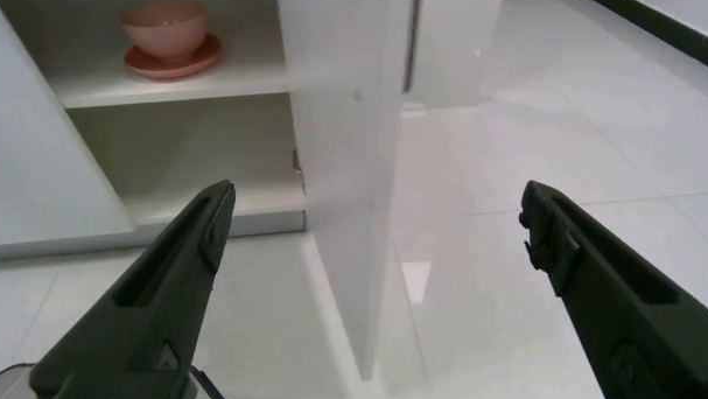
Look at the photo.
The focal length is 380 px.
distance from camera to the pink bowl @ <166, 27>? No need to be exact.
62 centimetres
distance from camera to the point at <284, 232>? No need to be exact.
90 centimetres
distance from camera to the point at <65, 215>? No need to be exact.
75 centimetres
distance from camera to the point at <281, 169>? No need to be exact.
85 centimetres
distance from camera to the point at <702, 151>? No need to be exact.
114 centimetres
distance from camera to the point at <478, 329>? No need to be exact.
75 centimetres
